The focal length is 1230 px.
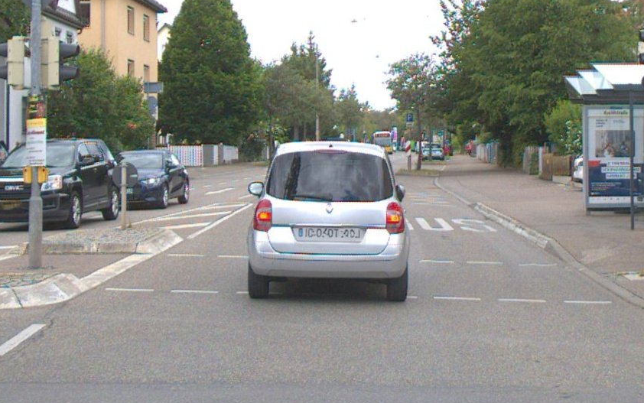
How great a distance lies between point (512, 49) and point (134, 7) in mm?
22614

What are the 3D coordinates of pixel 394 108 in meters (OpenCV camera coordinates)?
(3.56, -4.31, 60.30)

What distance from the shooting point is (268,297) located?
40.2 ft

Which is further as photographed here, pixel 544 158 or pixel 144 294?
pixel 544 158

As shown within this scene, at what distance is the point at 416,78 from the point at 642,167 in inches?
1405

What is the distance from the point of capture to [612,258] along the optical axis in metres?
17.4

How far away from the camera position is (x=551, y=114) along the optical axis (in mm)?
55198

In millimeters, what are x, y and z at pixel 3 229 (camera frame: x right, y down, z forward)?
(-6268, 507, 24590)

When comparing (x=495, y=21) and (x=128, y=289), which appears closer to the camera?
(x=128, y=289)

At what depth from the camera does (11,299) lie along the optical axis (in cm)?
1174

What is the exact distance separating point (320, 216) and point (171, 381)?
12.4ft

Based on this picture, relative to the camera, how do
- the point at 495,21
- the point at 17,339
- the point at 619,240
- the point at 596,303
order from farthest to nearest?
the point at 495,21 → the point at 619,240 → the point at 596,303 → the point at 17,339

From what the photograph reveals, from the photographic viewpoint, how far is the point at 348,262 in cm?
1182

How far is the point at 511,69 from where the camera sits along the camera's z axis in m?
57.3

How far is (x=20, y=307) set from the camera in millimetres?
11719

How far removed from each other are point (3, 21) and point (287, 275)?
120ft

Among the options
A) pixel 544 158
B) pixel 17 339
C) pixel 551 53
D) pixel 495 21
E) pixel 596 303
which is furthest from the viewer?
pixel 495 21

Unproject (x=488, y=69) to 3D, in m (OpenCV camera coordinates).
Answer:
(7.78, -5.88, 57.35)

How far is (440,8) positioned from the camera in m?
61.4

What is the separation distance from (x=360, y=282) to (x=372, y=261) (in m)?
0.63

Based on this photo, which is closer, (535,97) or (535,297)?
(535,297)

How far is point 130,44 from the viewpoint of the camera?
6765cm

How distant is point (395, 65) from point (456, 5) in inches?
179
